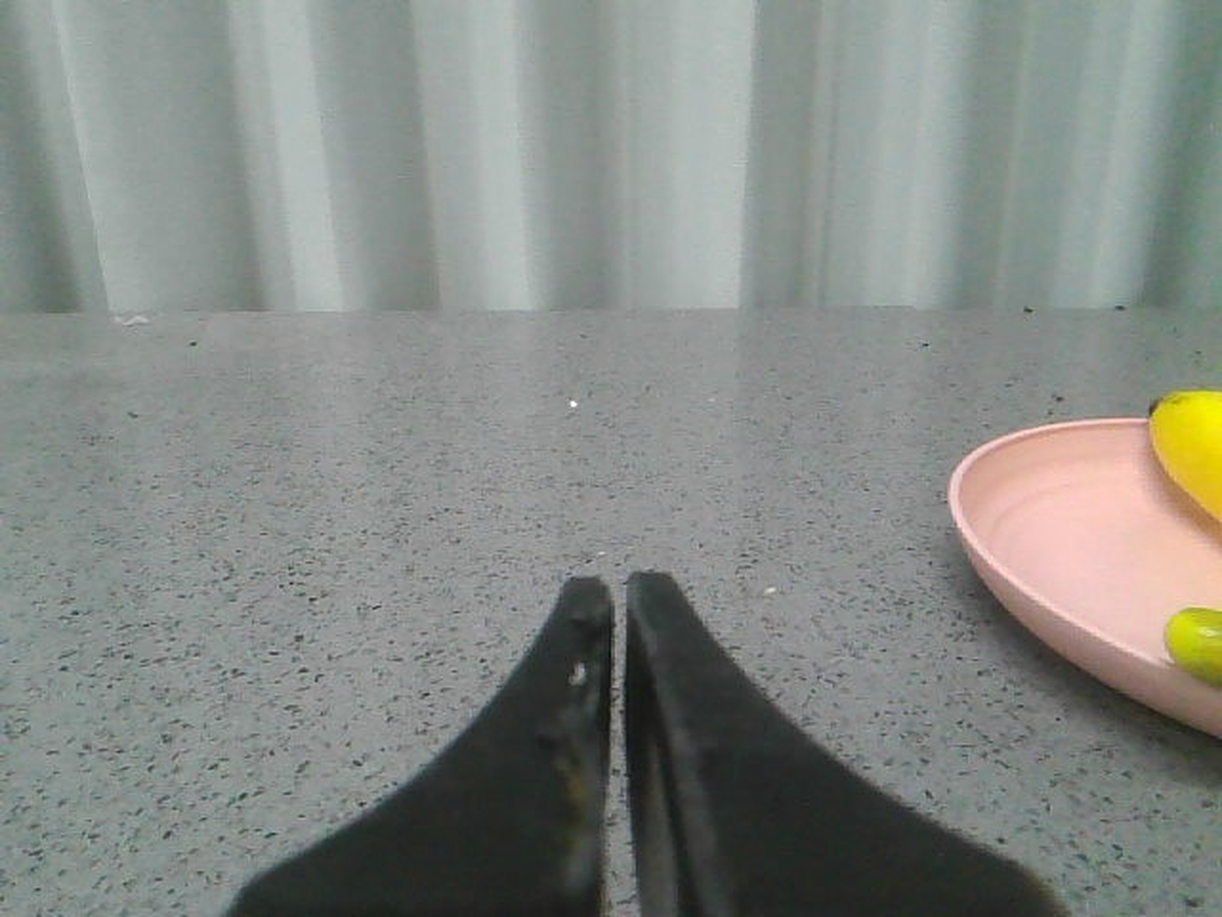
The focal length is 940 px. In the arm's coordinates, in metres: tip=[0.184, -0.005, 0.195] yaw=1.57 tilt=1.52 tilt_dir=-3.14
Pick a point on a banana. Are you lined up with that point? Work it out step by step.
Banana: at (1194, 446)
Going straight down, the gripper lands: below the picture
Error right in the picture ≈ 0.212 m
Error up in the picture ≈ 0.212 m
Picture right, in the arm's axes = (cos(yaw), sin(yaw)) = (cos(1.57), sin(1.57)) = (0.001, 1.000)
Picture up, in the arm's axes = (-sin(yaw), cos(yaw)) = (-1.000, 0.001)
Move = error right × picture right + error up × picture up = 0.212 × (0.001, 1.000) + 0.212 × (-1.000, 0.001) = (-0.212, 0.212) m
Goal = tip + move = (0.184, -0.005) + (-0.212, 0.212) = (-0.028, 0.207) m
Distance to move = √((-0.212)² + 0.212²) = 0.300 m
Lined up (within 0.02 m)? 0.300 ≥ 0.02, so no
